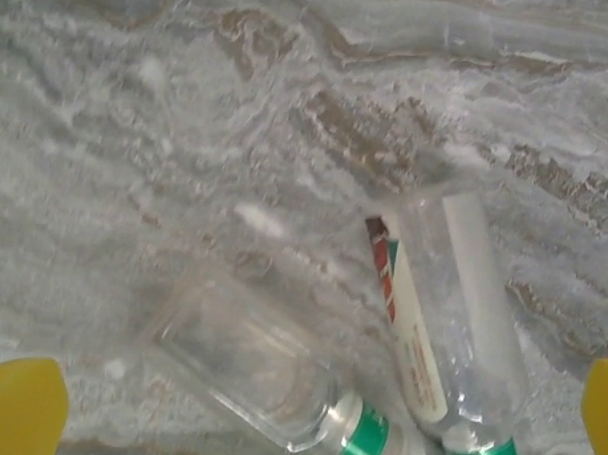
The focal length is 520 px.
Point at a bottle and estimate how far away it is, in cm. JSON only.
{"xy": [236, 345], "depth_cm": 29.8}
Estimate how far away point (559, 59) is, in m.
0.42
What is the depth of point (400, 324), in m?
0.29
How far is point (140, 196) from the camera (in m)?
0.30
